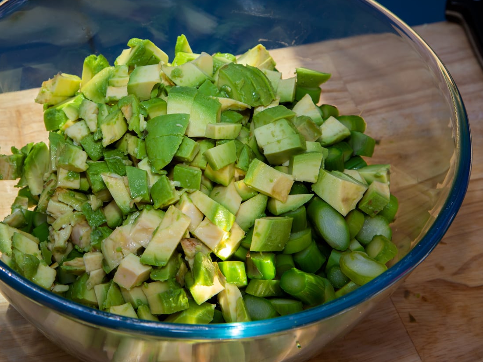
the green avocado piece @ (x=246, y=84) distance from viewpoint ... 472 millimeters
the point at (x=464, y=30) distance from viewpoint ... 591 millimeters
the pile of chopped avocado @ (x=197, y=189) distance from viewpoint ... 443 millimeters
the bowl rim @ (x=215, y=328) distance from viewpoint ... 365 millimeters
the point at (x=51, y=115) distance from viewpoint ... 488 millimeters
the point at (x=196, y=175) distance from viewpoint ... 441 millimeters
